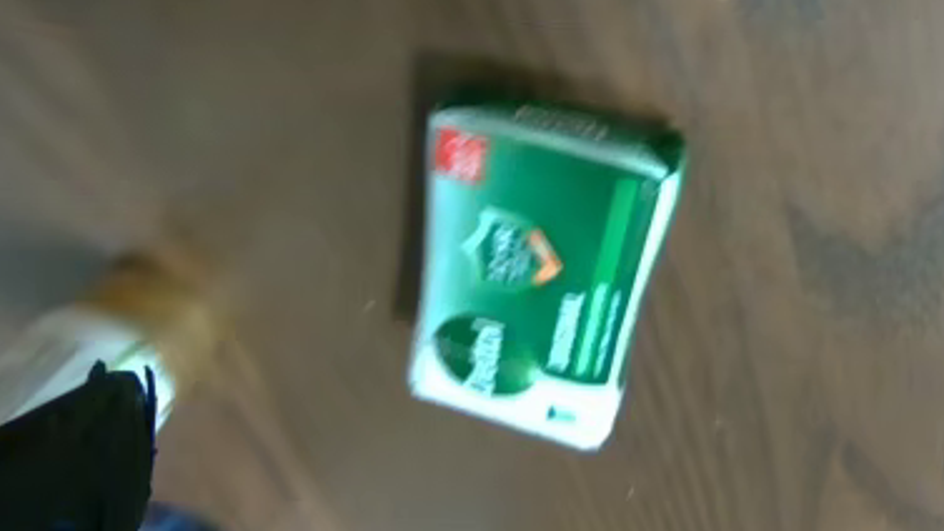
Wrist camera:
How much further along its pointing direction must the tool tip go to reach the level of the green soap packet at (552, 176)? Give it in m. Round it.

0.09 metres

